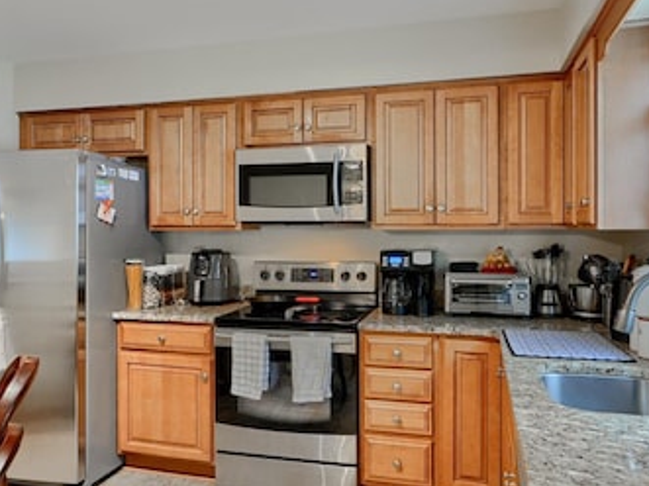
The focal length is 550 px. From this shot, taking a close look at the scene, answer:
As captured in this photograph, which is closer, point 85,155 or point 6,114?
point 85,155

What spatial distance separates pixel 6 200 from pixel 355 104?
6.20 ft

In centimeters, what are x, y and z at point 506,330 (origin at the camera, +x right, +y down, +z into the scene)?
(82, 39, 252)

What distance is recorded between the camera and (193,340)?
9.54 ft

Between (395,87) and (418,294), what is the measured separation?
44.0 inches

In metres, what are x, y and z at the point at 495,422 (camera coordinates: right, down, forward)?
(0.78, 0.81, 2.56)

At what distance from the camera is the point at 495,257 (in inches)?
119

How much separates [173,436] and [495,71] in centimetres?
253

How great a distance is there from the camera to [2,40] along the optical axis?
9.91 feet

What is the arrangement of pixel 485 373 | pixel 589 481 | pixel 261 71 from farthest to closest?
pixel 261 71
pixel 485 373
pixel 589 481

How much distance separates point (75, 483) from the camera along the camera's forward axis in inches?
110

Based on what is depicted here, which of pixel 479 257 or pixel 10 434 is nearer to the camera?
pixel 10 434

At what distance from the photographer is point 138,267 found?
3.13 meters

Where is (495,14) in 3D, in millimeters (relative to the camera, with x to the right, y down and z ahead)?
(855, -1152, 2737)

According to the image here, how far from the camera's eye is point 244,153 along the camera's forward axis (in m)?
3.10

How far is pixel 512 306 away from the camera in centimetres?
283

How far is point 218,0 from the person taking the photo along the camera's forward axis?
2522 millimetres

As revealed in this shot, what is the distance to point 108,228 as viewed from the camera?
295cm

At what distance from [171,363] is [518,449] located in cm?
209

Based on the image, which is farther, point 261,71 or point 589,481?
point 261,71

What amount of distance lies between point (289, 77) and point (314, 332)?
141 centimetres

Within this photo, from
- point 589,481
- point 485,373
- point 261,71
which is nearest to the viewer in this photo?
point 589,481

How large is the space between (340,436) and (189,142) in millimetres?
1840
